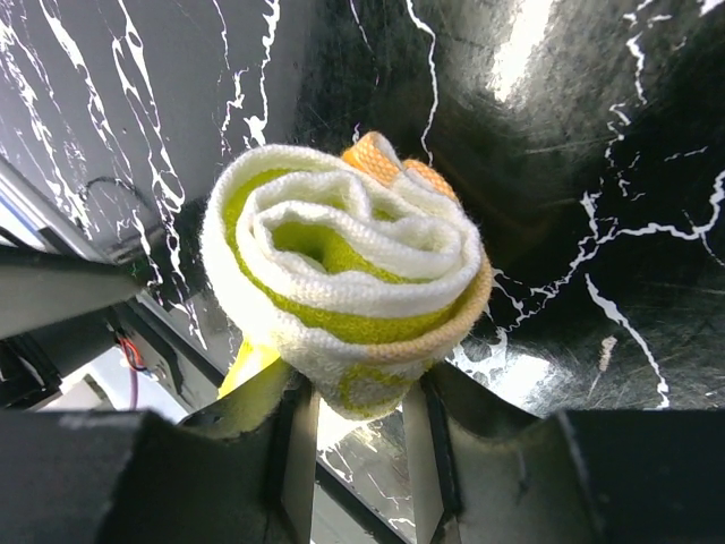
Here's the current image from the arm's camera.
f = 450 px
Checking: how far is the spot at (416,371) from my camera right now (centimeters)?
9.7 centimeters.
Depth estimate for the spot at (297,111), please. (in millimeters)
129 millimeters.
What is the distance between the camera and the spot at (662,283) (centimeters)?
8.9 centimeters.
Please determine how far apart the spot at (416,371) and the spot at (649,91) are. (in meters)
0.068 meters.
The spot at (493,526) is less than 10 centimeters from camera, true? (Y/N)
Y.
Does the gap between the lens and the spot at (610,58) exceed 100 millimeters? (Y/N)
N.
